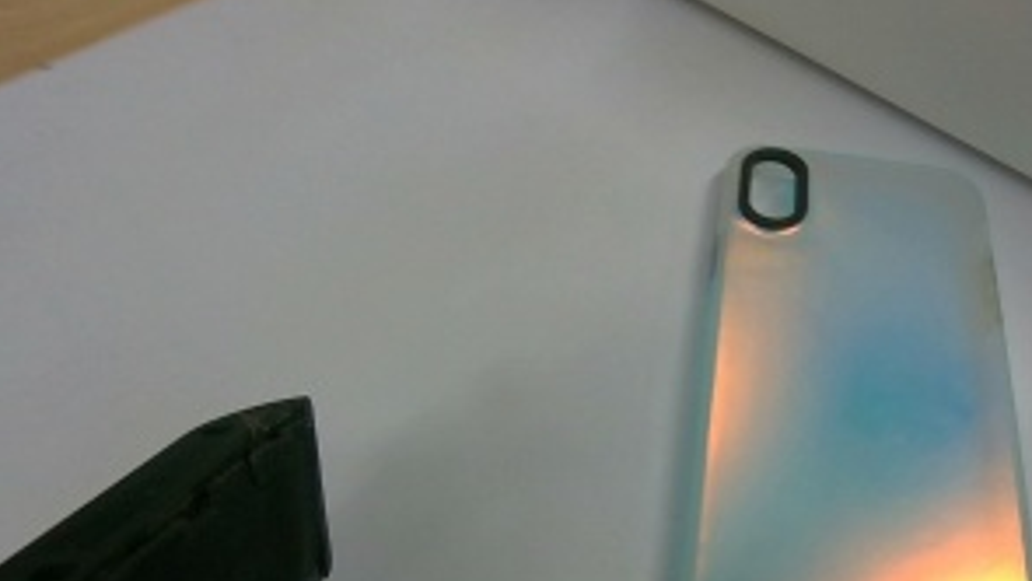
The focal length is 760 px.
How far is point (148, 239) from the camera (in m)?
0.202
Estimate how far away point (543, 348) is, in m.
0.190
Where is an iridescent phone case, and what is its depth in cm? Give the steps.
Pixel: (862, 418)
Edge pixels: (684, 407), (1015, 425)
Size in the image = √((1015 - 684)² + (425 - 407)²) = 331 px
True size ≈ 8.2 cm
Distance = focal length · true size / size in the image = 760 · 8.2 / 331 = 18.8 cm
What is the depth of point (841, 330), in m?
0.198
